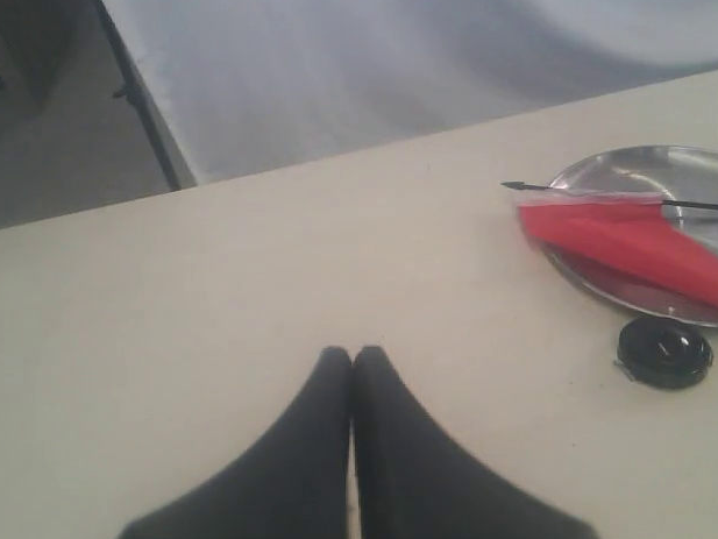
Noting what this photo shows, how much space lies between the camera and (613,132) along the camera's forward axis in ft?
2.259

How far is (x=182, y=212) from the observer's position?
67.8cm

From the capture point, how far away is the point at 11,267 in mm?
643

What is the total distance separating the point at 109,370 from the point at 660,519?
0.439 m

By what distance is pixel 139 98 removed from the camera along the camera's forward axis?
1.040m

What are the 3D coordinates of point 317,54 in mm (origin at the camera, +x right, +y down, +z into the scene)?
(-76, -390, 1027)

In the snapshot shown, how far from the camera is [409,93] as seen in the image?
43.64 inches

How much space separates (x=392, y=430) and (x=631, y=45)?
50.57 inches

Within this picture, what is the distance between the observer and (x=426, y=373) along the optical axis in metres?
0.470

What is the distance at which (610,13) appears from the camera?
3.611 feet

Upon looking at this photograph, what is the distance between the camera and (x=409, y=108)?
112.7 cm

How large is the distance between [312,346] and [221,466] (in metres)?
0.122

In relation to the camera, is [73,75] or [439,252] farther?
[73,75]

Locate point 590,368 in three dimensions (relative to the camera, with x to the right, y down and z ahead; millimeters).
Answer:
(180, 77, 454)

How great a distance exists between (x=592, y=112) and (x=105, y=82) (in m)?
2.792

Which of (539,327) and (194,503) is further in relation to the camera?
(539,327)

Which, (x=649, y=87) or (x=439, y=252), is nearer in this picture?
(x=439, y=252)

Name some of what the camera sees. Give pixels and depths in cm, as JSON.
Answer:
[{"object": "flag", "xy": [632, 240], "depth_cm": 50.9}]
